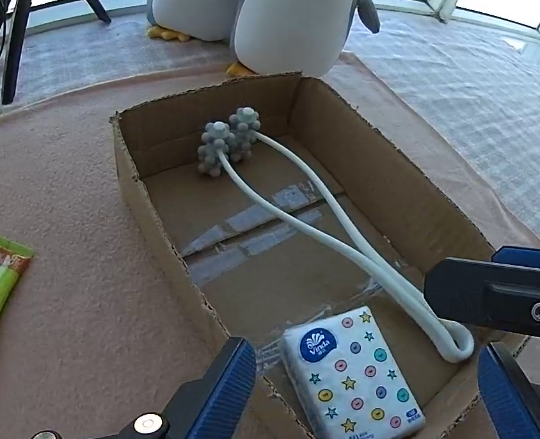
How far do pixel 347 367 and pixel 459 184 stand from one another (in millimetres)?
259

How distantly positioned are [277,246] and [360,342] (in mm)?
96

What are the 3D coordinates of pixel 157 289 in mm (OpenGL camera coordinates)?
(-73, -43, -241)

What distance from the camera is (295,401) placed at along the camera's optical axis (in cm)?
20.2

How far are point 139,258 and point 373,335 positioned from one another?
0.513ft

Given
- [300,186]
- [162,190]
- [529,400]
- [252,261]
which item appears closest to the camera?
[529,400]

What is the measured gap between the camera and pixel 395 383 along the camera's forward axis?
0.615 ft

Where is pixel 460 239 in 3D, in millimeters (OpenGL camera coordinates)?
(128, -13, -245)

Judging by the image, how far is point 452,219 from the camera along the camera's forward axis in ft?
0.81

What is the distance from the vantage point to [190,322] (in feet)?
0.76

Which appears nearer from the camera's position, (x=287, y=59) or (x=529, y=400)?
(x=529, y=400)

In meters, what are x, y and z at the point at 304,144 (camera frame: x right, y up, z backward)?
(0.029, 0.066, -0.340)

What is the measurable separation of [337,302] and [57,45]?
444 millimetres

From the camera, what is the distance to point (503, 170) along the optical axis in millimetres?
412

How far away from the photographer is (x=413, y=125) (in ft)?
1.37

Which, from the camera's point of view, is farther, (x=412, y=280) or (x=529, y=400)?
(x=412, y=280)

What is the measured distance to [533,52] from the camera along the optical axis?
0.89 m

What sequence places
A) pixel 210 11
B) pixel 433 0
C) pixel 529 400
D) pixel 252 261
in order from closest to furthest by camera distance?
pixel 529 400 → pixel 252 261 → pixel 210 11 → pixel 433 0

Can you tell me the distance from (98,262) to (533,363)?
33.1 cm

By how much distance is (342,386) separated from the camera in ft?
0.60

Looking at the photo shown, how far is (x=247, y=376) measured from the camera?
108 mm

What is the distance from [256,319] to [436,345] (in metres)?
0.12
